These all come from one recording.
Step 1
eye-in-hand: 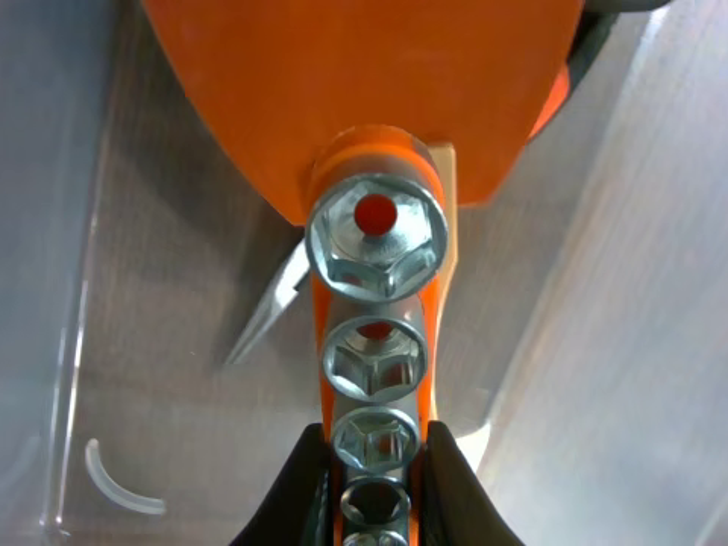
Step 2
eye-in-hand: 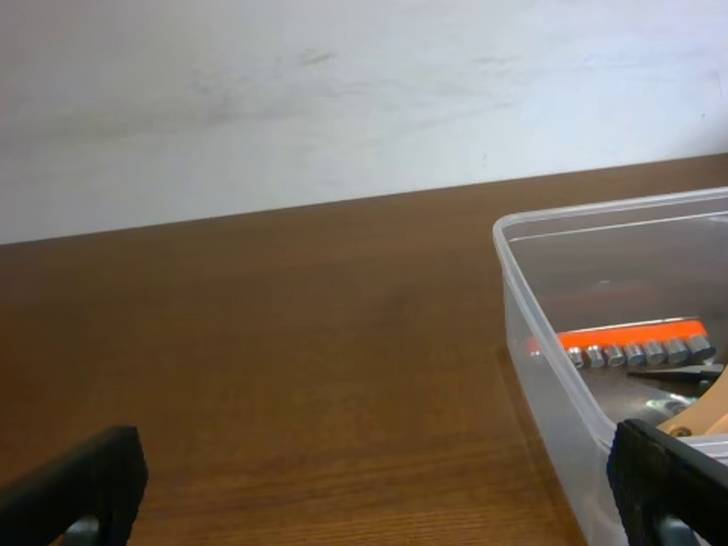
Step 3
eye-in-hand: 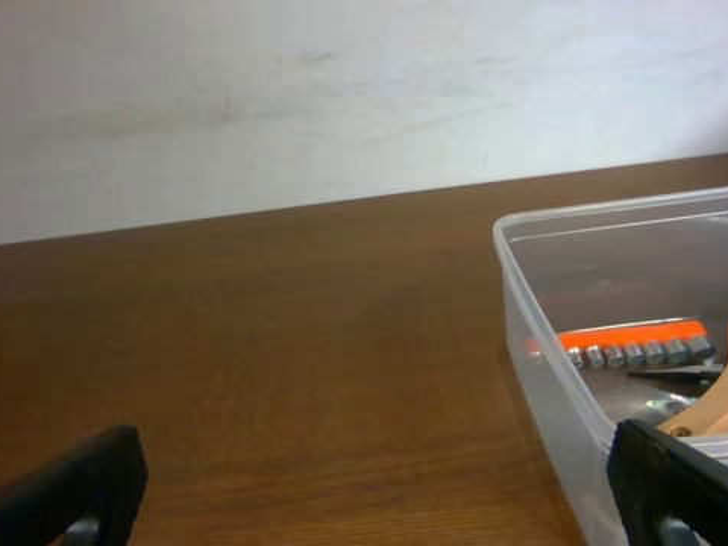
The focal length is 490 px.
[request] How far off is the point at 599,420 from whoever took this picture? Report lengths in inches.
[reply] 7.0 inches
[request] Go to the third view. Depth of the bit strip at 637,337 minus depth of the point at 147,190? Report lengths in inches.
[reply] -11.2 inches
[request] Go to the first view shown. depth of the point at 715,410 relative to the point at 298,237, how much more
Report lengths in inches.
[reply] 3.5 inches
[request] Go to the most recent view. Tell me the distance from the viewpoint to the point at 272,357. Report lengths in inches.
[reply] 15.1 inches
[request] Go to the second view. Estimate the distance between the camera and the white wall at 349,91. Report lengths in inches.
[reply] 22.1 inches
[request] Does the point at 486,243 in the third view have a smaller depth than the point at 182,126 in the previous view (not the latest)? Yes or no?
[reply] Yes
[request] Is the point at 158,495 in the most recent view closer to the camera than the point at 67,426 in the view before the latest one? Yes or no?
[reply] Yes
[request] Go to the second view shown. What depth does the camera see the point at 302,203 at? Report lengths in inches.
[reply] 24.6 inches
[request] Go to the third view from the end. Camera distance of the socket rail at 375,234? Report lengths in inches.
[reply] 2.4 inches
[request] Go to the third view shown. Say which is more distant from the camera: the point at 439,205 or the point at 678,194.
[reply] The point at 439,205
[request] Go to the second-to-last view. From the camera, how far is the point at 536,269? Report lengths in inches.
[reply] 12.8 inches
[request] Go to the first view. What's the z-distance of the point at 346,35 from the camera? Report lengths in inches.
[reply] 4.3 inches
